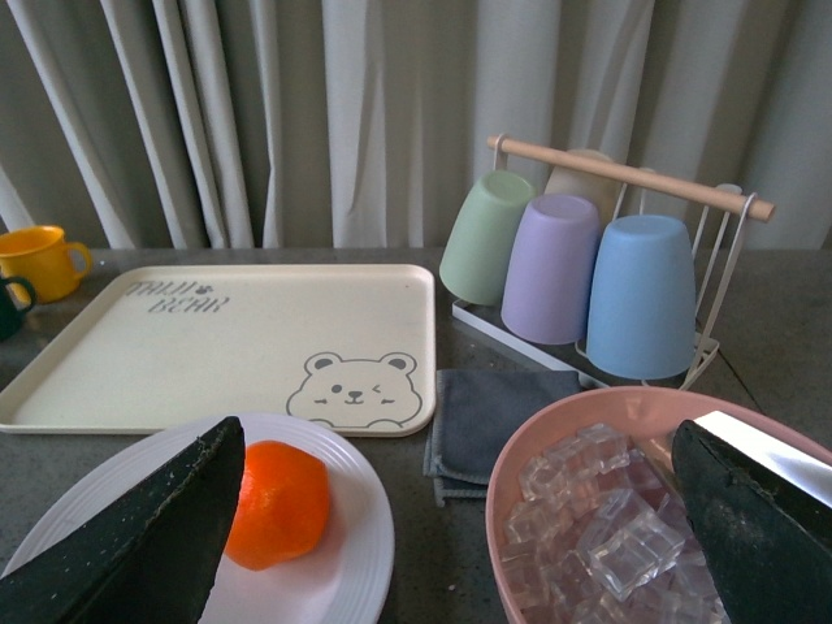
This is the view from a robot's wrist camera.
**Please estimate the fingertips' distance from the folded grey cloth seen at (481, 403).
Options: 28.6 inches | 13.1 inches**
13.1 inches

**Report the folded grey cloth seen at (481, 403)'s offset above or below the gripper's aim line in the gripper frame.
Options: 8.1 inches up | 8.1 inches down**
8.1 inches down

